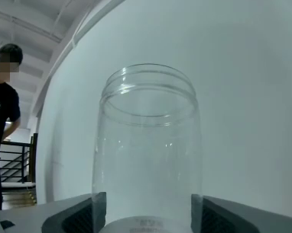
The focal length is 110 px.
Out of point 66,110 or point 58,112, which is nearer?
point 66,110

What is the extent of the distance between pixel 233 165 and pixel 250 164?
0.092 feet

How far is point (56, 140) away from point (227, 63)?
917 mm

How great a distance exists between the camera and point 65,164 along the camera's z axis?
1.587 feet

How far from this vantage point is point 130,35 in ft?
1.459

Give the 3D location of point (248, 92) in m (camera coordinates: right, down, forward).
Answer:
(0.182, -0.049, 0.167)

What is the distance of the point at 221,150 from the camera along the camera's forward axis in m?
0.168

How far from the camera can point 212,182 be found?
0.160 m

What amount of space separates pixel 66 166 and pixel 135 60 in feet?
1.838

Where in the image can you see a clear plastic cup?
[148, 167]

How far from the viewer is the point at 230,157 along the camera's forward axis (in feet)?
0.513

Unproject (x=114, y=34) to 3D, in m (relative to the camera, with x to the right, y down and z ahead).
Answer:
(-0.157, -0.426, 0.538)

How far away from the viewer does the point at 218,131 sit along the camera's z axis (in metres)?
0.181

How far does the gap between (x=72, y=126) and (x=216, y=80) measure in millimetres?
605

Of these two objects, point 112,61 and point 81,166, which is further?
point 112,61

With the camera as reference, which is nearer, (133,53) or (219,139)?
(219,139)

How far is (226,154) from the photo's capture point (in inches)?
6.36

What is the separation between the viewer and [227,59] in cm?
20.3
